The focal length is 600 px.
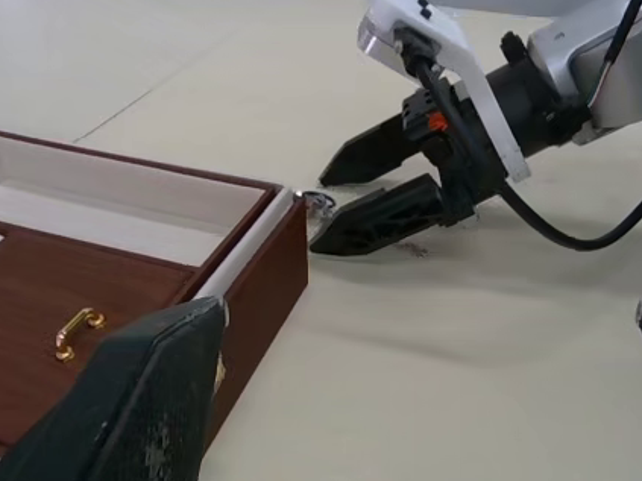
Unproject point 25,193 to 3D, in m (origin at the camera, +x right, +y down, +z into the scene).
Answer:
(-0.155, -0.025, 0.331)

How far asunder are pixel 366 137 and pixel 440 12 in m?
0.093

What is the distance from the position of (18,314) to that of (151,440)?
158mm

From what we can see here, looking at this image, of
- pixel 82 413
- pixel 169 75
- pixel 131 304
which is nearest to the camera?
pixel 82 413

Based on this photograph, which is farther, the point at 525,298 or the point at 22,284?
the point at 525,298

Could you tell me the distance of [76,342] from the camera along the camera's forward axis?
193 mm

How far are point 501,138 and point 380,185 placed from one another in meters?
0.113

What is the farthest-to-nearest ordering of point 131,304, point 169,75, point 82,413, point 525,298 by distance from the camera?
point 169,75 > point 525,298 > point 131,304 > point 82,413

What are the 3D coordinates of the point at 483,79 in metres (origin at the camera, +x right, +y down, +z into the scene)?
(0.071, -0.070, 0.256)

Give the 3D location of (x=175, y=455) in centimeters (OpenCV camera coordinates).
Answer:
(-1.8, 2.8, 7.8)

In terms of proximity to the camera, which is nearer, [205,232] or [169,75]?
[205,232]

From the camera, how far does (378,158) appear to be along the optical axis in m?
0.350

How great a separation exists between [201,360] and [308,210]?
0.836 ft

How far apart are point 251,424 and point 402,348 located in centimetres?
7.4

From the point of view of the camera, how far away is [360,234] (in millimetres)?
305

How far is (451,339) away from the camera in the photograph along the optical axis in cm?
26.7

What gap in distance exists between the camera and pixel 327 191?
0.367m

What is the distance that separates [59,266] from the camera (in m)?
0.225

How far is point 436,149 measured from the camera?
27.6 centimetres

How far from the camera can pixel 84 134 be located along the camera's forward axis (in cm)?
44.7

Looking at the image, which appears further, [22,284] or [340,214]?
[340,214]

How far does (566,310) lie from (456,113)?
109 millimetres

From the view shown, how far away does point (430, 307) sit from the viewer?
284mm
